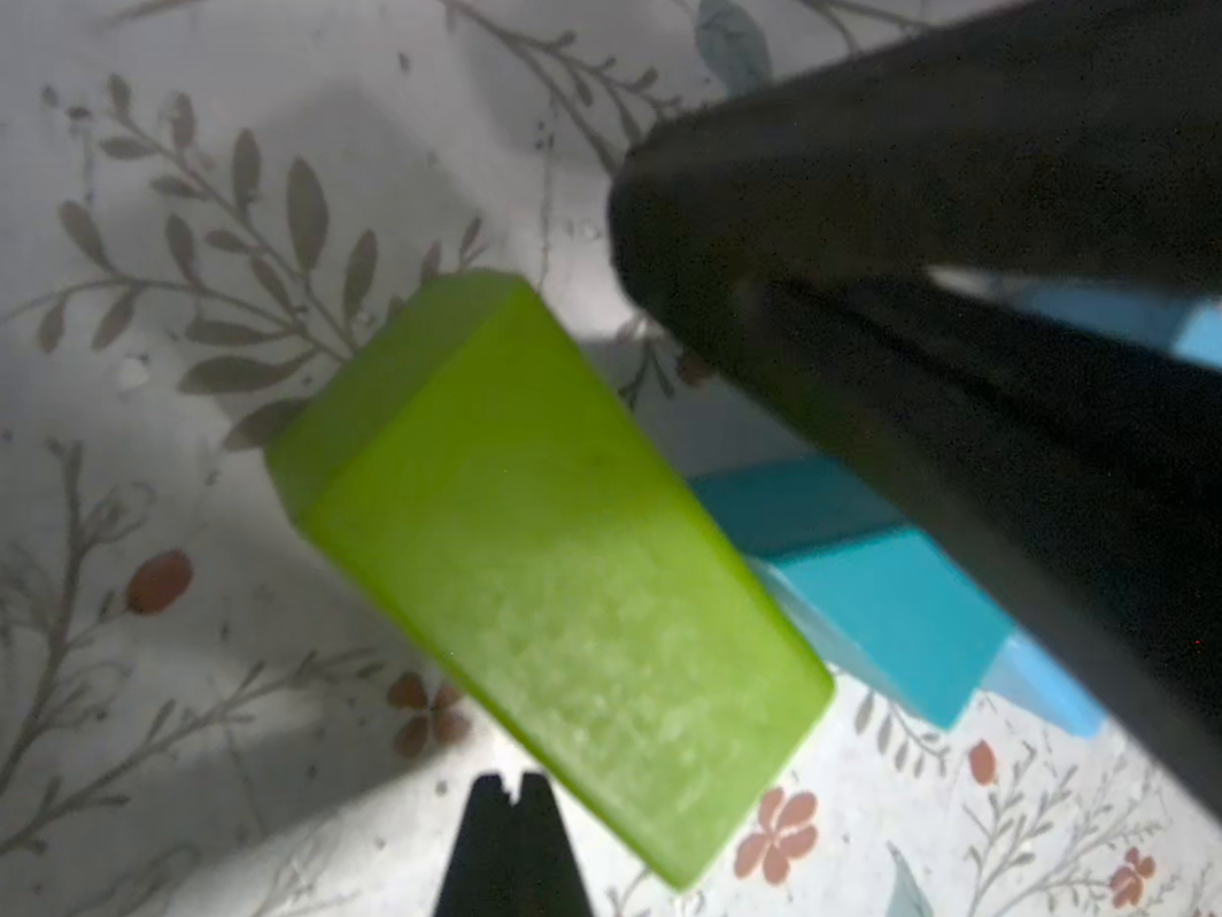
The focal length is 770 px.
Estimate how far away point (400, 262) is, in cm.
9.3
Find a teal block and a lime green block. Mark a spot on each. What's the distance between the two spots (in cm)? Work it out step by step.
Teal block: at (871, 607), depth ≈ 9.0 cm
Lime green block: at (549, 567), depth ≈ 7.2 cm
Offset in the image plane ≈ 3.9 cm
Depth offset = 9.0 - 7.2 = 1.8 cm
Total distance = sqrt(offset in the image plane^2 + depth offset^2) = sqrt(3.9^2 + 1.8^2) = 4.3 cm
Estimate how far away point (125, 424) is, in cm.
8.4
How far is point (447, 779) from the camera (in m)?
0.104
